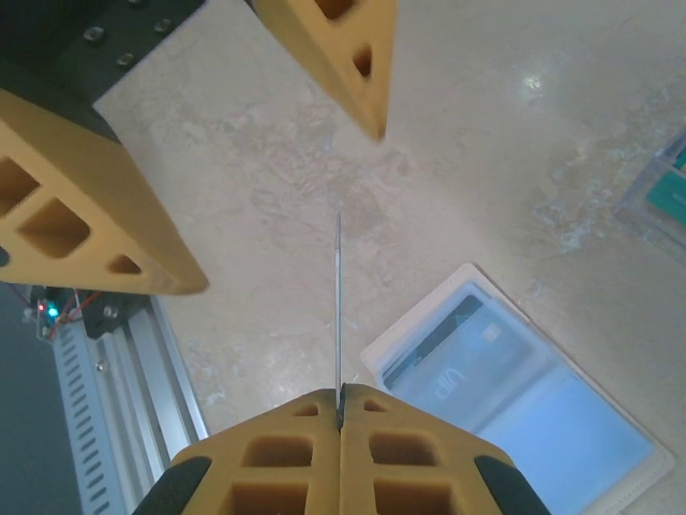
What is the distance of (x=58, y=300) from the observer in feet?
1.46

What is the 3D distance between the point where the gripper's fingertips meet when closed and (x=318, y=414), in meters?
0.02

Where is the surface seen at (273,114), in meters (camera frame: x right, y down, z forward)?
(-0.069, -0.146, 0.438)

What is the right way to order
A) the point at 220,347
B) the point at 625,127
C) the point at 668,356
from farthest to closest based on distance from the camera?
1. the point at 220,347
2. the point at 625,127
3. the point at 668,356

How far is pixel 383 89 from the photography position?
9.1 cm

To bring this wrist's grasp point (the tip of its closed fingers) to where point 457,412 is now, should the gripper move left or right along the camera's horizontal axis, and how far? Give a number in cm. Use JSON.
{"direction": "right", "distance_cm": 7.4}

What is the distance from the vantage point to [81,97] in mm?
130

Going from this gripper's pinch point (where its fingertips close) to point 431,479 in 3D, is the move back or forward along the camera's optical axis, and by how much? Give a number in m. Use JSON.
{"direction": "back", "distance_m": 0.035}

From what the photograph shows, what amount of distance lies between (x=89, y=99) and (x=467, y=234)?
256 mm

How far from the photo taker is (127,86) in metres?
0.56

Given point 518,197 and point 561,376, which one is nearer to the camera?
point 561,376

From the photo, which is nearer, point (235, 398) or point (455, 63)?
point (235, 398)

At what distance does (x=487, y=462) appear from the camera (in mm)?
62

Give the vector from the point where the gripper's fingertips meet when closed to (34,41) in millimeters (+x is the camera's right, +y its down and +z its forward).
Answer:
(-79, -89, 14)

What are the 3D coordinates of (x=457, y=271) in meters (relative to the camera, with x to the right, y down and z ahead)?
(0.085, 0.012, 0.307)

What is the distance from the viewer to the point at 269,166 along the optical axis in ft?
1.35

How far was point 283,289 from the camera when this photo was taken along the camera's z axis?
0.36 metres

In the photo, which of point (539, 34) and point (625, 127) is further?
point (539, 34)

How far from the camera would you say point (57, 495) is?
36.1 cm

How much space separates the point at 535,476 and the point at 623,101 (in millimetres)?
270

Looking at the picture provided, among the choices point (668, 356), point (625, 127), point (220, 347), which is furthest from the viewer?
point (220, 347)

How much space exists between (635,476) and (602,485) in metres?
0.02

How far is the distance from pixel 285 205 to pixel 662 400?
30.6 cm

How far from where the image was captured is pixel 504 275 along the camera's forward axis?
11.65 inches

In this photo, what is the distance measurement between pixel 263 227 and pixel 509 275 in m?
0.21

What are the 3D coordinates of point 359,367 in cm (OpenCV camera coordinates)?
(1.4, 8.2, 30.9)

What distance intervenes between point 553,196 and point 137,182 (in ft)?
0.92
